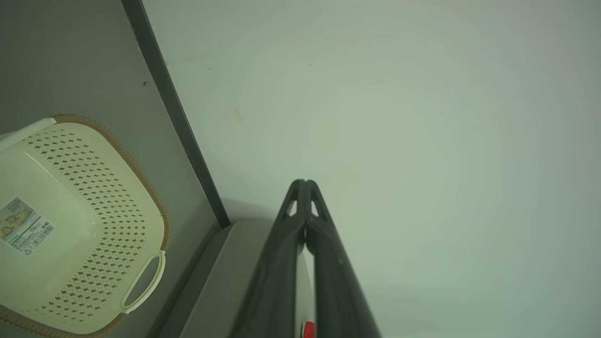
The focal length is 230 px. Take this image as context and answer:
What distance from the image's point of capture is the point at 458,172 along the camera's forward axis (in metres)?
0.59

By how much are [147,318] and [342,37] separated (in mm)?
778

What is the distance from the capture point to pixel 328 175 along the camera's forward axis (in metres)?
0.68

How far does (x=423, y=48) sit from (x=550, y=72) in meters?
0.28

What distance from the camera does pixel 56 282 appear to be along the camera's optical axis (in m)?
0.35

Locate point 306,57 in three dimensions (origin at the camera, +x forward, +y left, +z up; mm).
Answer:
(521, -10, 283)

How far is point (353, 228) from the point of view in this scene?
0.75 meters

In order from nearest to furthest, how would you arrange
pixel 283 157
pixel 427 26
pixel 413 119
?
pixel 427 26 → pixel 413 119 → pixel 283 157

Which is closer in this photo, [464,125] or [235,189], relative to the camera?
[464,125]

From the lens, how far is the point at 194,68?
545 mm

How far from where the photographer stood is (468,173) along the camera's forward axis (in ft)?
1.93

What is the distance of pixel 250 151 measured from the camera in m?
0.66

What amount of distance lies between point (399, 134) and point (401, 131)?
0.036 ft

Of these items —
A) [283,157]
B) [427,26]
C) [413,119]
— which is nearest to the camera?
[427,26]

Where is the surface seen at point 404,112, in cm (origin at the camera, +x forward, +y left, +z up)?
(55.1, -25.1, 16.4)

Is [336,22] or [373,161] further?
[373,161]

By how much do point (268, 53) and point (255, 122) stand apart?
17.2cm

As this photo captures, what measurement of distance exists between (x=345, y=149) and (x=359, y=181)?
0.349 feet

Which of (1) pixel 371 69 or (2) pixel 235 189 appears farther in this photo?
(2) pixel 235 189

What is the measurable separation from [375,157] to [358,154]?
0.04 meters

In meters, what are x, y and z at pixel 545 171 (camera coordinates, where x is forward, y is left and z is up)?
(0.532, -0.604, 0.021)

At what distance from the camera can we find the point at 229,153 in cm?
66.6

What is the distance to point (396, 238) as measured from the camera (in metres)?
0.74
